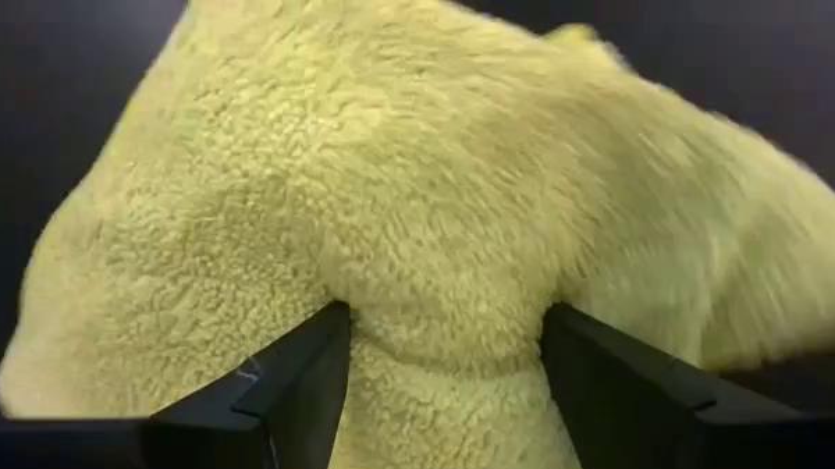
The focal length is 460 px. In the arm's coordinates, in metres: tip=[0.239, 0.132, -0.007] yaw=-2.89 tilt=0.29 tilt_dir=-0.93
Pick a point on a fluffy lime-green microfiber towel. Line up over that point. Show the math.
Fluffy lime-green microfiber towel: at (430, 209)
Where the gripper would land: (458, 328)
Offset right in the picture ≈ -0.006 m
Offset up in the picture ≈ 0.027 m
Picture right, in the arm's axes = (cos(yaw), sin(yaw)) = (cos(-2.89), sin(-2.89)) = (-0.969, -0.249)
Picture up, in the arm's axes = (-sin(yaw), cos(yaw)) = (0.249, -0.969)
Move = offset right · picture right + offset up · picture up = -0.006 · (-0.969, -0.249) + 0.027 · (0.249, -0.969) = (0.013, -0.025) m
Goal = tip + move = (0.239, 0.132) + (0.013, -0.025) = (0.252, 0.107) m
Length of the move = √(0.013² + (-0.025)²) = 0.028 m
Already lined up (within 0.02 m)? 0.028 ≥ 0.02, so no
